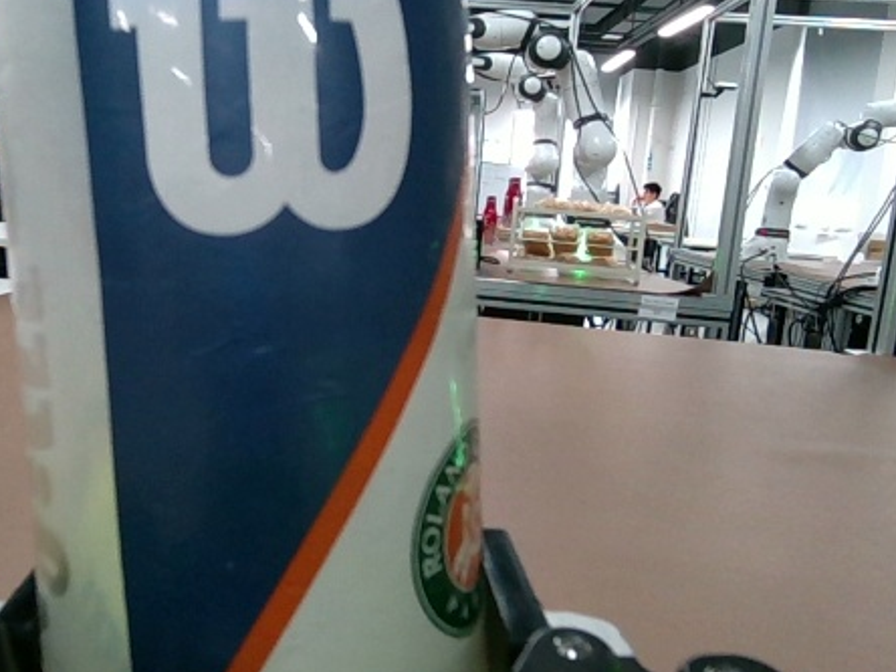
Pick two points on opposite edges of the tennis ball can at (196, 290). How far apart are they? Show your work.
True span ≈ 6.0 cm
Endpoints: (13, 296), (475, 281)
Apparent span = √((475 − 13)² + (296 − 281)²) = 462 px
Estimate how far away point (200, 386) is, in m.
0.089
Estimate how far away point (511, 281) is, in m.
1.777
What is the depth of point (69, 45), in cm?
8.8
